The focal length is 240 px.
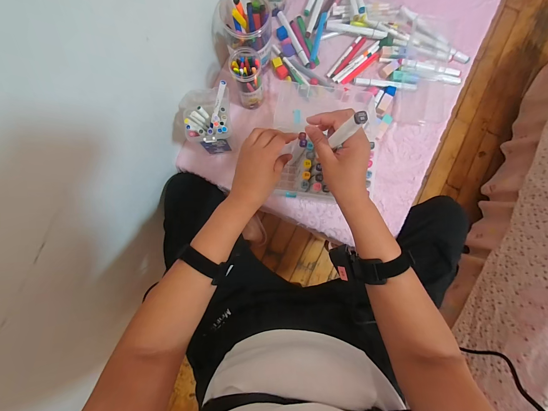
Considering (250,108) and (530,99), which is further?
(530,99)

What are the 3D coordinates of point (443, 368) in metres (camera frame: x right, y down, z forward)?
(0.198, 0.191, 0.279)

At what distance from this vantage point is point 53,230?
0.33 meters

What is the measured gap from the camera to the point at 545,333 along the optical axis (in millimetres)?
616

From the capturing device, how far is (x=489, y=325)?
2.430 ft

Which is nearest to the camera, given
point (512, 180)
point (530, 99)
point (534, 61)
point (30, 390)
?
point (30, 390)

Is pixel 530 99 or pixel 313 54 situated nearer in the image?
pixel 313 54

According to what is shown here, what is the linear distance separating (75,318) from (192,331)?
0.31 meters

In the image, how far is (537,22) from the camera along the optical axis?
1.17 m

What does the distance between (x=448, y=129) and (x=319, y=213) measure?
96.0cm

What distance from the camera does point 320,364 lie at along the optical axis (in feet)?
1.09

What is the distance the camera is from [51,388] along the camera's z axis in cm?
45.2

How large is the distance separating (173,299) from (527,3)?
1.97 metres

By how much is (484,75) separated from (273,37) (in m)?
1.15

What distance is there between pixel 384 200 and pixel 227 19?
0.52 m

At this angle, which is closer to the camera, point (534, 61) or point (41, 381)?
point (41, 381)

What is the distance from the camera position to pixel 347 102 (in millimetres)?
555

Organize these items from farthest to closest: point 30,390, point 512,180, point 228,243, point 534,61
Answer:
point 534,61
point 512,180
point 30,390
point 228,243

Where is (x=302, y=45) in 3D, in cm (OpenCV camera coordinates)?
(6.8, -38.2, 56.9)

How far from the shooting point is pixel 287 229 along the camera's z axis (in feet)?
3.38

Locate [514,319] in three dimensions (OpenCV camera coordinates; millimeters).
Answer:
(694, 329, 689)

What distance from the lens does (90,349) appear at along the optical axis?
523 millimetres

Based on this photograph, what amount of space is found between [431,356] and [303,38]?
26.01 inches
